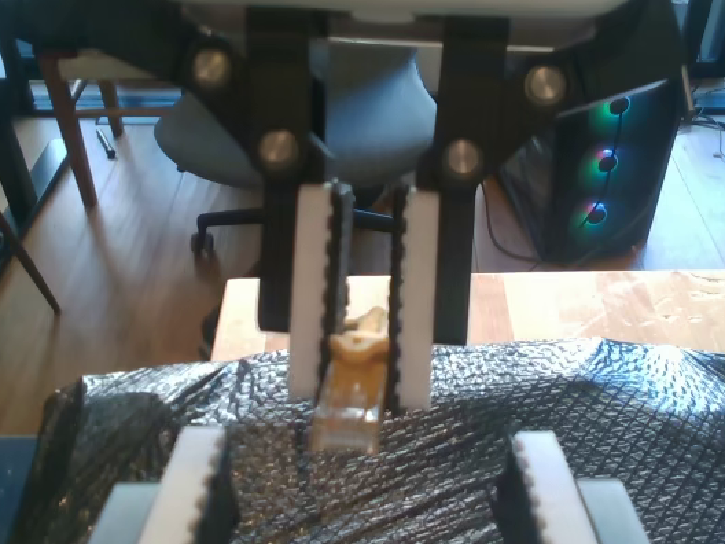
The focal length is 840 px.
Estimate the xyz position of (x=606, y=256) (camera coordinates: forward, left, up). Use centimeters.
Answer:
(180.0, -52.7, 3.4)

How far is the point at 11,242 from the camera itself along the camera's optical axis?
5.383 feet

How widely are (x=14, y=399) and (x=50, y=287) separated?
0.301 meters

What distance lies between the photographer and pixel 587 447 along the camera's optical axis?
0.489 metres

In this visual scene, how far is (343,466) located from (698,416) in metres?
0.215

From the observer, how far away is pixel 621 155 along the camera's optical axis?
161.4cm

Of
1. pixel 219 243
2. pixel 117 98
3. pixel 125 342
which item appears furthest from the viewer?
pixel 117 98

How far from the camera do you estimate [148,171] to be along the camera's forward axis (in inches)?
81.85

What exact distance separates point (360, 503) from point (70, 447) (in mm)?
177

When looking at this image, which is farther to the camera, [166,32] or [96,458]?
[96,458]

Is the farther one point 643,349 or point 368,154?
point 368,154

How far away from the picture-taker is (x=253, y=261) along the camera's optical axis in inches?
70.78

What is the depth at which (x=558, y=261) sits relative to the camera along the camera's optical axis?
1.787 m

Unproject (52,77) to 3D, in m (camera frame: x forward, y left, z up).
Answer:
(1.792, 0.652, 0.410)

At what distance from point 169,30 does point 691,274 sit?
66.8 cm

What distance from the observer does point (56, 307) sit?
1.710 metres

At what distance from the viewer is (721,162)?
2082mm
